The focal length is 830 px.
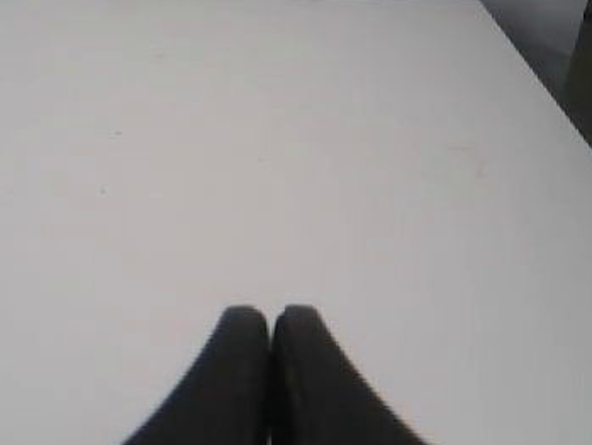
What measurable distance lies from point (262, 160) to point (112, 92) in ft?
0.40

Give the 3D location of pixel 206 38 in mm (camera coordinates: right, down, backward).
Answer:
(-66, -136, -609)

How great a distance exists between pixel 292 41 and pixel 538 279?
0.28 m

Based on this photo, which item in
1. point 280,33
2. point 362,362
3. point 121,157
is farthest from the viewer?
point 280,33

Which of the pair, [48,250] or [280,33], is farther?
[280,33]

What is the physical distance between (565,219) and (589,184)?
0.04 metres

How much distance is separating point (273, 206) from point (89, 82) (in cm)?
17.6

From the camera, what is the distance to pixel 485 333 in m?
0.39

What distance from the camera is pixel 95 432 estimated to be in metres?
0.32

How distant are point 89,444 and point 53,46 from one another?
34.8cm

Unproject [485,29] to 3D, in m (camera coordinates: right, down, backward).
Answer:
(0.150, -0.152, -0.663)

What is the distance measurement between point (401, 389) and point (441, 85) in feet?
0.93

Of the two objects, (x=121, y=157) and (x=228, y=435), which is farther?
(x=121, y=157)

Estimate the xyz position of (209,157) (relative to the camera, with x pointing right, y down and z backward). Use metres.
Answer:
(-0.050, -0.038, -0.483)

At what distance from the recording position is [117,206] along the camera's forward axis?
437 millimetres

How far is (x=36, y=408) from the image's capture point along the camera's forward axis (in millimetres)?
328

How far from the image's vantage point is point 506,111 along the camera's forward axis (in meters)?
0.56

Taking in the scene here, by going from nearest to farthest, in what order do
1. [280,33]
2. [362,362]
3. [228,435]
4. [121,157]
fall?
[228,435], [362,362], [121,157], [280,33]

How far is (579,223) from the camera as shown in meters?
0.46

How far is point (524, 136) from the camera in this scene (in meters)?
0.53

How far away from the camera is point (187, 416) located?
8.6 centimetres

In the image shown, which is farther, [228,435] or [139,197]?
[139,197]

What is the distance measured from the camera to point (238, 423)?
0.277 ft
